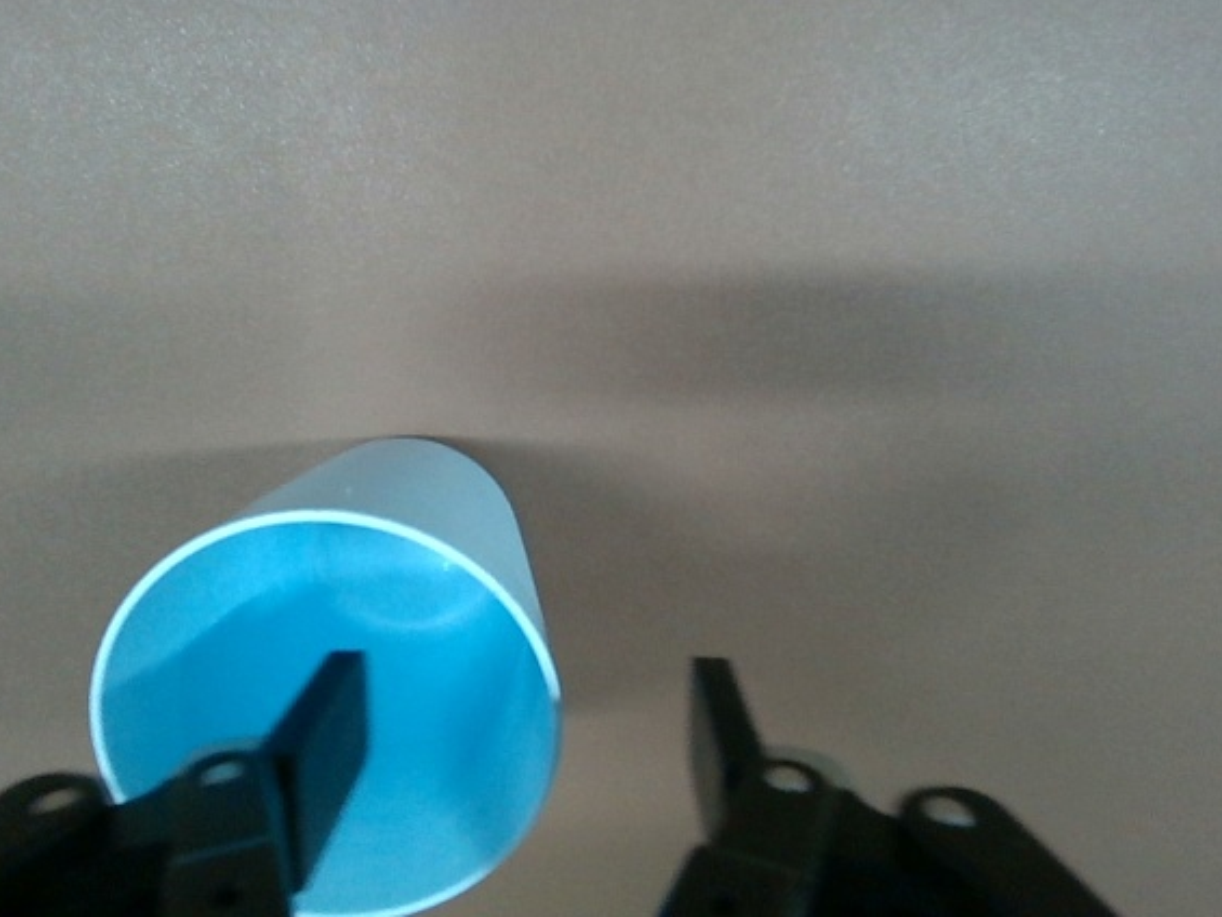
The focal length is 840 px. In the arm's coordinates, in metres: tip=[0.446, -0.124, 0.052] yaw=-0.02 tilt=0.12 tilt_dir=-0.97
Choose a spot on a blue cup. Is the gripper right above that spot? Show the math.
Blue cup: pixel (388, 554)
Where the gripper would land: (527, 724)
Gap right in the image ≈ -0.035 m
Gap up in the image ≈ 0.015 m
Image right, in the arm's axes = (cos(yaw), sin(yaw)) = (cos(-0.02), sin(-0.02)) = (1.000, -0.020)
Image up, in the arm's axes = (-sin(yaw), cos(yaw)) = (0.020, 1.000)
Move = gap right · image right + gap up · image up = -0.035 · (1.000, -0.020) + 0.015 · (0.020, 1.000) = (-0.035, 0.016) m
Goal = tip + move = (0.446, -0.124) + (-0.035, 0.016) = (0.411, -0.108) m
Length of the move = √((-0.035)² + 0.016²) = 0.038 m
Lined up (within 0.02 m)? 0.038 ≥ 0.02, so no
